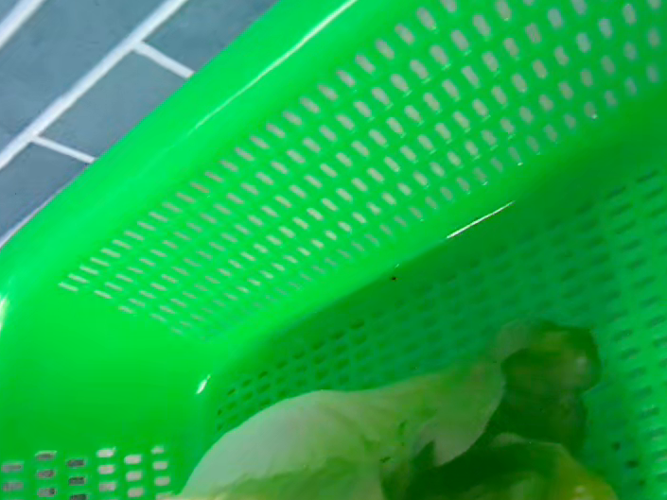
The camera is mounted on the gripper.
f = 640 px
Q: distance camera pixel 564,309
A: 224 millimetres
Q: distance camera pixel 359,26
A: 197 millimetres
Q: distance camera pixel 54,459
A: 272 millimetres
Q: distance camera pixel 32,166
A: 430 millimetres
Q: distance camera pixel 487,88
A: 215 millimetres
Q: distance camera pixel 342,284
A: 284 millimetres
